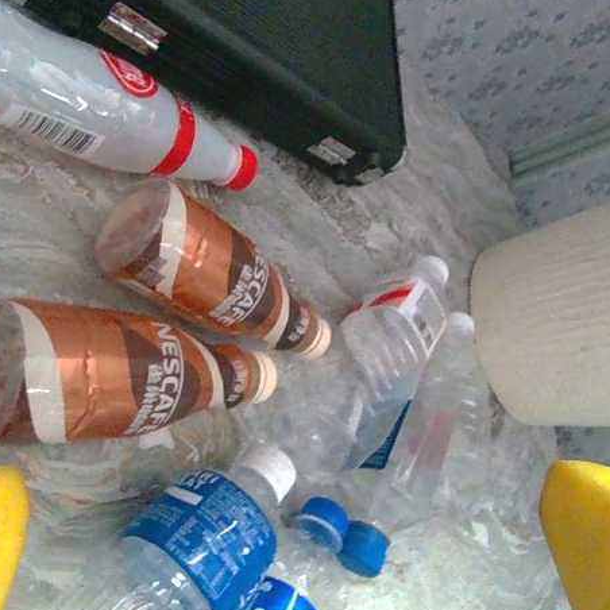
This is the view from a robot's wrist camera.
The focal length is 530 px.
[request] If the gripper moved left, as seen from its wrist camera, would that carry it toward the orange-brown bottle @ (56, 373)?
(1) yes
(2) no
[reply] (1) yes
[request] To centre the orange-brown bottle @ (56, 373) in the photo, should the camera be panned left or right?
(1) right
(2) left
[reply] (2) left
